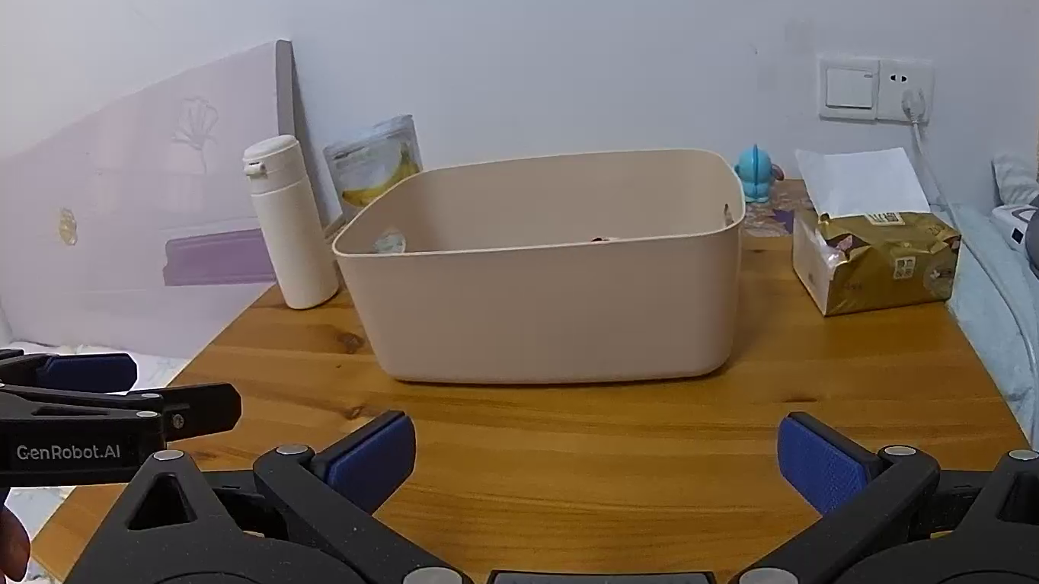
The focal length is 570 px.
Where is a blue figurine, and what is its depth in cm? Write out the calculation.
Position in the image: (755, 167)
Edge pixels: (740, 154), (769, 192)
Size in pixels = √((769 − 740)² + (192 − 154)²) = 48 px
Real size ≈ 5.9 cm
Distance from the camera = focal length × real size / size in pixels = 570 × 5.9 / 48 = 70.1 cm
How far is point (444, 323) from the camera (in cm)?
36.5
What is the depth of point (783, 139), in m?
0.73
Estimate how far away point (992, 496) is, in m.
0.07
